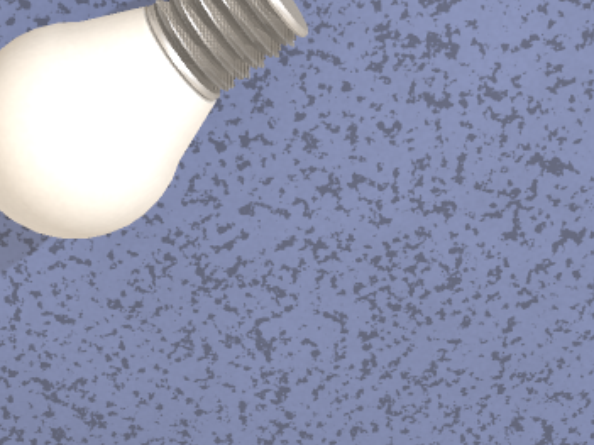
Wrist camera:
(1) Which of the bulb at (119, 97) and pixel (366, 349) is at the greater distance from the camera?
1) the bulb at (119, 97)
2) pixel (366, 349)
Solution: 2
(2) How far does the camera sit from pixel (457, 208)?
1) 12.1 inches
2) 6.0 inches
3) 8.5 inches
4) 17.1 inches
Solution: 2
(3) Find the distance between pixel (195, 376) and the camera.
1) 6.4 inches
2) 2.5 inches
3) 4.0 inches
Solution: 1
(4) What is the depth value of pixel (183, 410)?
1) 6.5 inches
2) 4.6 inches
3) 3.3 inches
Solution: 1
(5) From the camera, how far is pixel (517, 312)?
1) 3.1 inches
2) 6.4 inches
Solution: 2
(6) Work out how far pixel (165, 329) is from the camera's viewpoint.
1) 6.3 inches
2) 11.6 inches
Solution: 1
